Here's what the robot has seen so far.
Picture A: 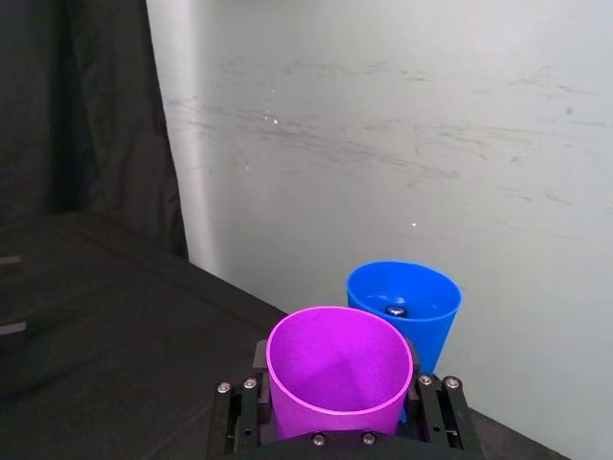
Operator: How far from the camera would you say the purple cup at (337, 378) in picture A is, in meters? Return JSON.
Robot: {"value_m": 0.167}
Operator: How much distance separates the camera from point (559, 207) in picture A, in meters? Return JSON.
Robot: {"value_m": 0.513}
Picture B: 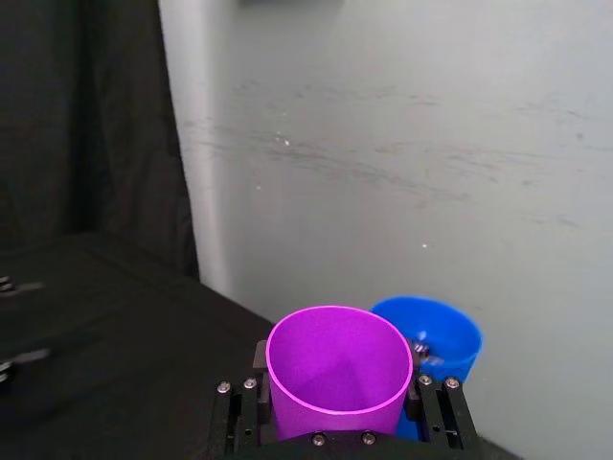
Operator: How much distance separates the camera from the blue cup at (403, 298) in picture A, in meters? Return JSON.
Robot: {"value_m": 0.243}
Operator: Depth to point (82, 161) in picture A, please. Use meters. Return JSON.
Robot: {"value_m": 0.777}
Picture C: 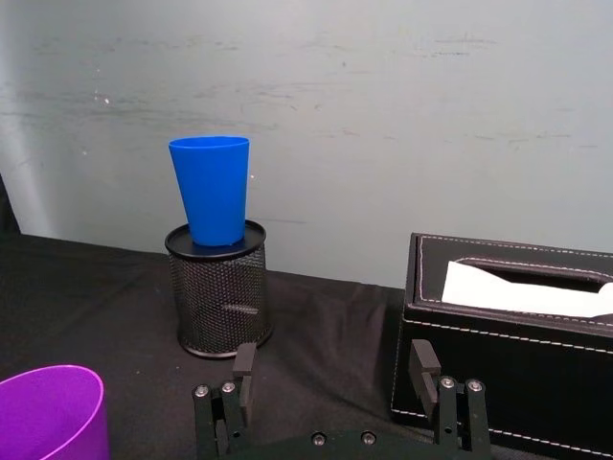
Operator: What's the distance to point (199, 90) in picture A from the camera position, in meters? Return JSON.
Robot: {"value_m": 0.877}
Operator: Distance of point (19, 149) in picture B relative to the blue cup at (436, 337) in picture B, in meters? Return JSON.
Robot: {"value_m": 0.757}
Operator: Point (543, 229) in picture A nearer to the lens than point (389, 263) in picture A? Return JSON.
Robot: {"value": false}
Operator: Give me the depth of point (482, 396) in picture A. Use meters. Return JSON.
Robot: {"value_m": 0.676}
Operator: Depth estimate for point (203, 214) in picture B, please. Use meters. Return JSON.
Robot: {"value_m": 1.015}
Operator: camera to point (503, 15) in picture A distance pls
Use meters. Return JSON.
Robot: {"value_m": 0.485}
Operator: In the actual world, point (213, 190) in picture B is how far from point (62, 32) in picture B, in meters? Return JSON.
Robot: {"value_m": 0.446}
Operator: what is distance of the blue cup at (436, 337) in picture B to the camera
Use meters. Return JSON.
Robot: {"value_m": 0.237}
